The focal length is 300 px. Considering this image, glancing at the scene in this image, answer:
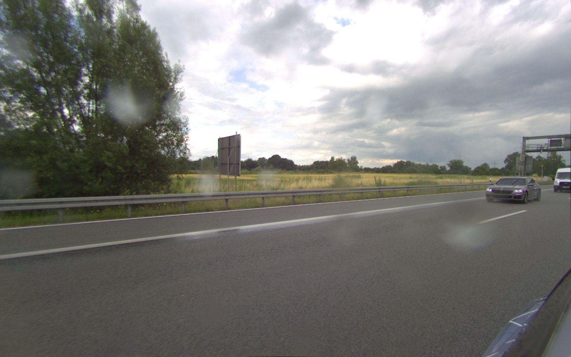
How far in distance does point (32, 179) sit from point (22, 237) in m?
5.76

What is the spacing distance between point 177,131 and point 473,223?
13.5 m

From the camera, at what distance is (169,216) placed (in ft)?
34.2

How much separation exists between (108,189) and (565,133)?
73.9 meters

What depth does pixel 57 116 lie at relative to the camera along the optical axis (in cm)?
1222

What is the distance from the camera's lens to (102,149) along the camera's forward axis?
37.9ft

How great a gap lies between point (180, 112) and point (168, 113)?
6.33 feet

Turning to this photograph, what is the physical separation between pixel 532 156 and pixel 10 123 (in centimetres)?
7704

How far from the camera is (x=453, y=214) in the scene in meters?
11.4

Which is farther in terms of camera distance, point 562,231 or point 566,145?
point 566,145

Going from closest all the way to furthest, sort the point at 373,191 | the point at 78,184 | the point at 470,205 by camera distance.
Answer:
the point at 78,184, the point at 470,205, the point at 373,191

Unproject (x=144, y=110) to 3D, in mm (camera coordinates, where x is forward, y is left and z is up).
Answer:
(11935, 5541, 2497)

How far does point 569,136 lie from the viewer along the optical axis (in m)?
54.4

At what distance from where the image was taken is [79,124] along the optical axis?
498 inches

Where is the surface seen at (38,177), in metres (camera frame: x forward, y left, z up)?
(11.48, 9.46, -0.10)

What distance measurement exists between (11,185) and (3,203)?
97.3 inches

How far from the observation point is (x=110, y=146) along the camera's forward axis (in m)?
11.0

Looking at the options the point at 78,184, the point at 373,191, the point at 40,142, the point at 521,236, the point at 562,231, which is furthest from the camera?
the point at 373,191

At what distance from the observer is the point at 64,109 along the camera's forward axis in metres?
12.9

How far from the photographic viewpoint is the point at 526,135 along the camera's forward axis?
5910 cm

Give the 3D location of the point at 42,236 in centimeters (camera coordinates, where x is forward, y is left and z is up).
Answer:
(702, 569, -140)

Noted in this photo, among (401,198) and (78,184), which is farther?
(401,198)

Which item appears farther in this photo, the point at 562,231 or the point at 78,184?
the point at 78,184
